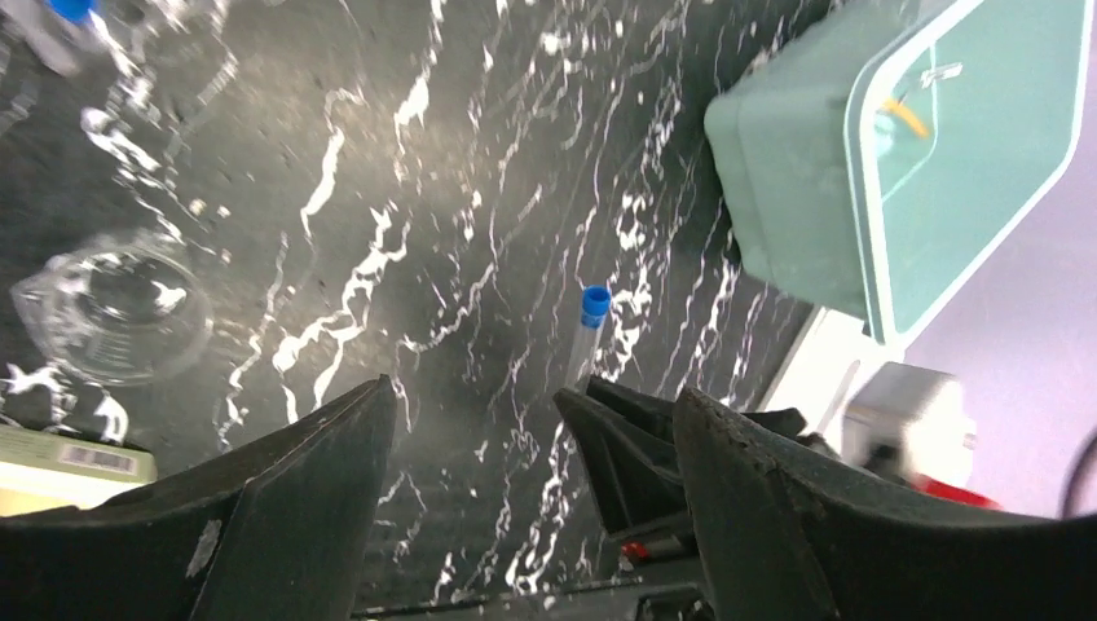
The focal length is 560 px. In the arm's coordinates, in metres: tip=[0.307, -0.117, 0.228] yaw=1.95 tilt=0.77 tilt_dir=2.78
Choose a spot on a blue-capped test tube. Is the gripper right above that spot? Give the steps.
Blue-capped test tube: pixel (595, 294)
Spot straight below the gripper: (330, 242)
Offset right in the picture: about 0.092 m
Offset up in the picture: about -0.014 m
Picture right, in the arm's axes = (cos(yaw), sin(yaw)) = (cos(1.95), sin(1.95)) = (-0.370, 0.929)
Picture up, in the arm's axes = (-sin(yaw), cos(yaw)) = (-0.929, -0.370)
Move = offset right * picture right + offset up * picture up = 0.092 * (-0.370, 0.929) + (-0.014) * (-0.929, -0.370) = (-0.021, 0.091) m
New position = tip + move = (0.307, -0.117) + (-0.021, 0.091) = (0.286, -0.026) m
Distance to move = sqrt((-0.021)^2 + 0.091^2) = 0.093 m
Lined up (within 0.02 m)? 0.093 >= 0.02, so no
